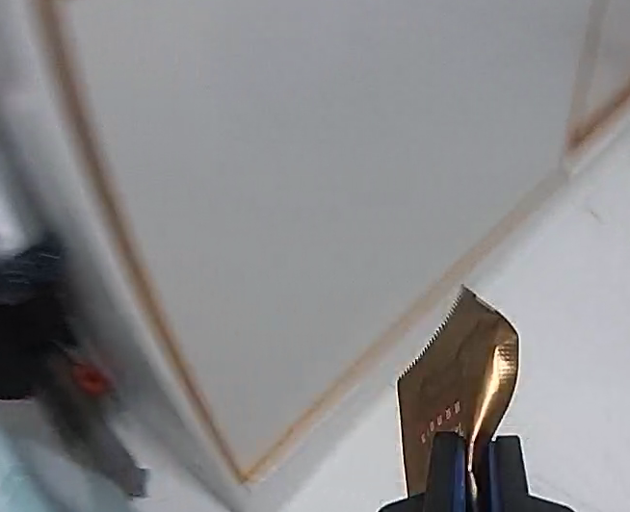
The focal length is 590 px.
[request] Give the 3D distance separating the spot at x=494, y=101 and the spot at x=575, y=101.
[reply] 0.305 meters
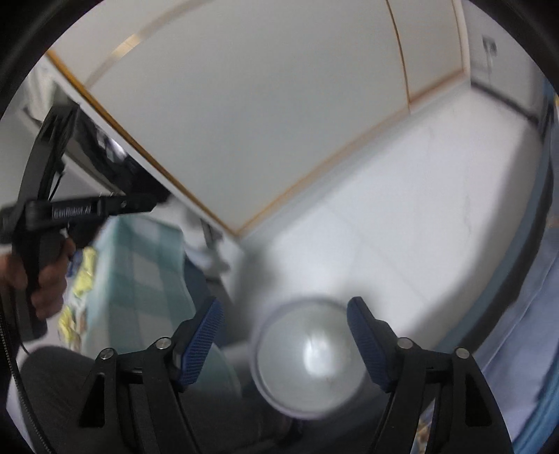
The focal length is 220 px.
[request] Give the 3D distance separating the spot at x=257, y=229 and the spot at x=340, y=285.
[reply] 0.286 meters
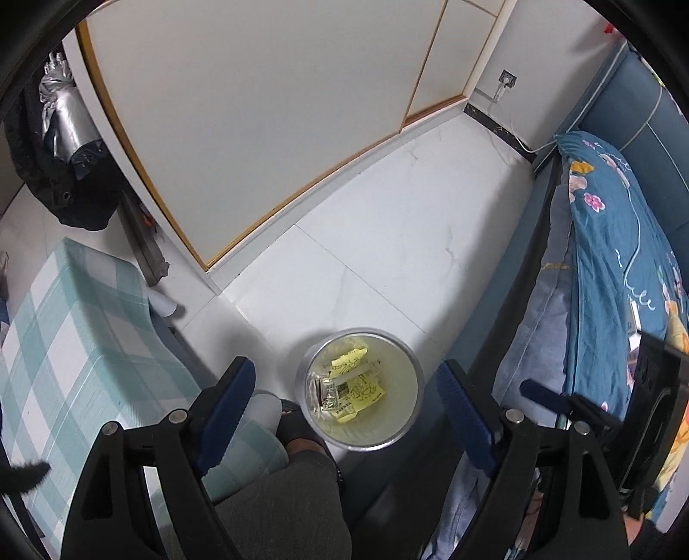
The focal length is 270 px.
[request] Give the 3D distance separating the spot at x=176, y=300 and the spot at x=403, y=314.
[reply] 0.620 meters
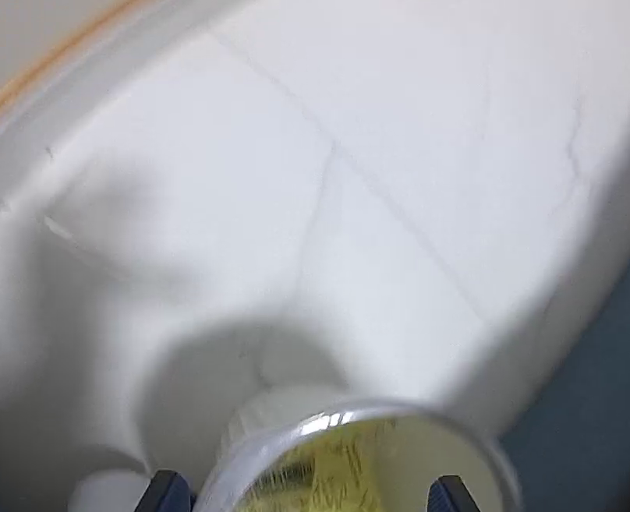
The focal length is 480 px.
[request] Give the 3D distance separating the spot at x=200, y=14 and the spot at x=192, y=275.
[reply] 0.270 meters
